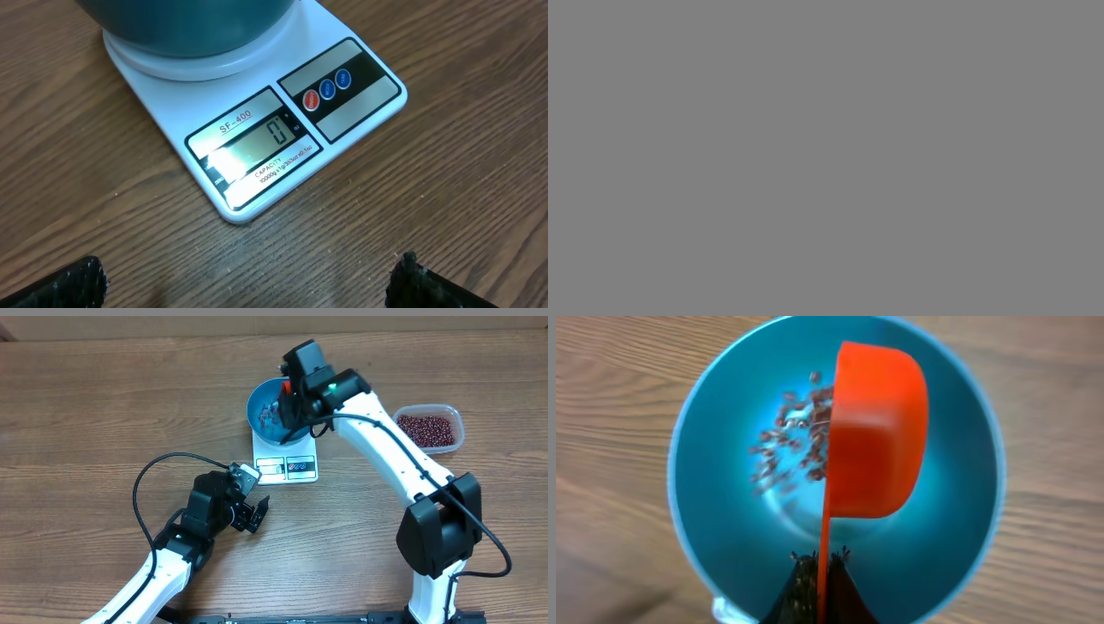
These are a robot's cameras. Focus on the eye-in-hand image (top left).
<question>camera to the scale located at x=344, y=88 distance pls
[millimetres]</question>
<answer>201 mm</answer>
<question>How far past the fingertips, in the pointing direction, is the display located at x=253, y=149, in millimetres?</question>
<answer>99 mm</answer>
<question>What lateral offset separates the scale located at x=344, y=88 from the gripper's fingertips, in millimetres?</question>
<answer>Right 62 mm</answer>
